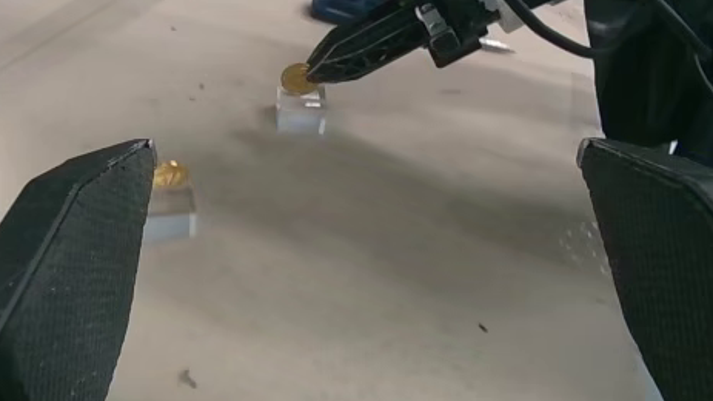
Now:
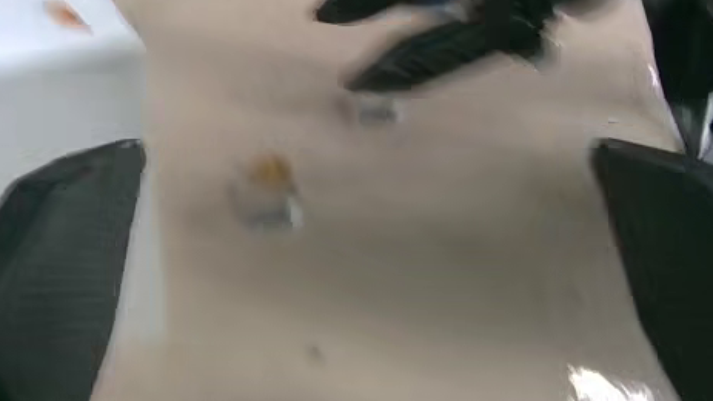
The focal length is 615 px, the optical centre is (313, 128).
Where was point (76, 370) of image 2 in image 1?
on the gripper
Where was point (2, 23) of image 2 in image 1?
out of view
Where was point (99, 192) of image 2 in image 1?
on the gripper
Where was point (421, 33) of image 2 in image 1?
moved
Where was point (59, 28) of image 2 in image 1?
out of view
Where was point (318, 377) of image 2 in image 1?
out of view
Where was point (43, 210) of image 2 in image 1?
on the gripper
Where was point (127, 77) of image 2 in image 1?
out of view
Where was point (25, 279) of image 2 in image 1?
on the gripper
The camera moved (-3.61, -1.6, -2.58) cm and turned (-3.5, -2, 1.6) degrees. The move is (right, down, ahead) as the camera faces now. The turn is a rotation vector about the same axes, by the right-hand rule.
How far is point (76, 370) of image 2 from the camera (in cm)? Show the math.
In image 1: it moves with the camera, so can't triangulate
Depth by eye ~ 7.1 cm
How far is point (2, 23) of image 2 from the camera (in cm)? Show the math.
In image 1: out of view, so can't triangulate
Depth by eye ~ 17.9 cm
